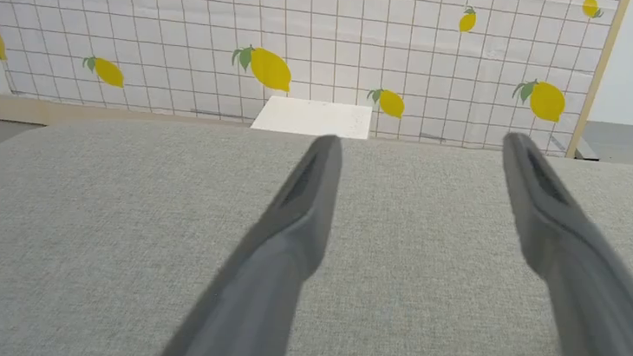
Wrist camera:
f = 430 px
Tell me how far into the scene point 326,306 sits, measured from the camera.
Around 24.8 centimetres.
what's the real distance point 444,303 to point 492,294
Around 3.1 centimetres.
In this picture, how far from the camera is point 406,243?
Around 28.5 centimetres.
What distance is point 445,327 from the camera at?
Around 23.4 centimetres.
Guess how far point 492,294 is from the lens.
Around 24.8 centimetres.
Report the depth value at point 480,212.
Around 31.0 centimetres.
